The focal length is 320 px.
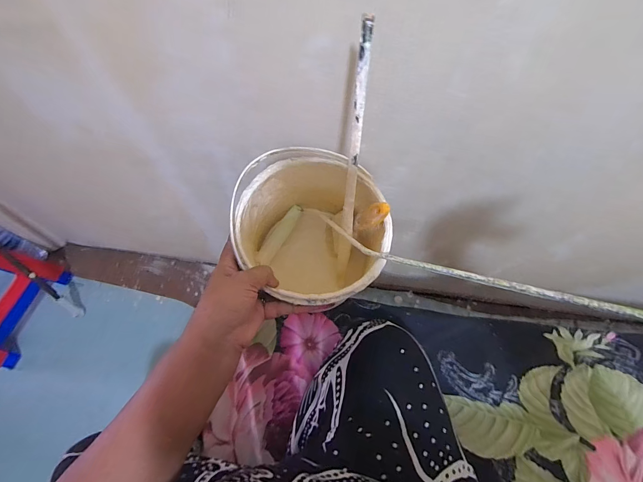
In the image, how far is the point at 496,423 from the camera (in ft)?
1.671

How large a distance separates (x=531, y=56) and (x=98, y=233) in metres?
1.286

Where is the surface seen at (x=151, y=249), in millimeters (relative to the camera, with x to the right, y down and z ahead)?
(-610, 28, 1133)

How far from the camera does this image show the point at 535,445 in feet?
1.625

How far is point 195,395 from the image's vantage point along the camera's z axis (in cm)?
28.8

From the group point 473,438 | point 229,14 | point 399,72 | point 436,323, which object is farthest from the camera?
point 436,323

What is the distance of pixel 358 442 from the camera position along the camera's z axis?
15.34 inches

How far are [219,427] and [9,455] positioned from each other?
86.9 cm

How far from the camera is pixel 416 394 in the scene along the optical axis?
0.430 metres

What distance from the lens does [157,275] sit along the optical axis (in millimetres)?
1135

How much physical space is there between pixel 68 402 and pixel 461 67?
4.363 feet

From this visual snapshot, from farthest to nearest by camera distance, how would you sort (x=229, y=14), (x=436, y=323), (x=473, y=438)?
(x=436, y=323) > (x=473, y=438) > (x=229, y=14)

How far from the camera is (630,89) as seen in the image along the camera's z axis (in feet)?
1.424

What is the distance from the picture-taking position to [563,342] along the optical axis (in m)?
0.575

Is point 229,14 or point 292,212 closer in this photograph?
point 229,14

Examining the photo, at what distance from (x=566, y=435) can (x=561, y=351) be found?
5.02 inches

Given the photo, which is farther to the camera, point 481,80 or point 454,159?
point 454,159

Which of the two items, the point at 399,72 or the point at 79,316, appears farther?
the point at 79,316

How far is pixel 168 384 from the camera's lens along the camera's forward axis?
0.277m

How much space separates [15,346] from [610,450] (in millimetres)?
1425

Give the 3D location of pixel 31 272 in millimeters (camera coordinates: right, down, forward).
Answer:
(-808, 87, 866)

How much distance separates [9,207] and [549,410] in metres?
1.473

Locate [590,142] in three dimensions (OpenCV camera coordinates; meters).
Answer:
(0.409, -0.151, 0.506)
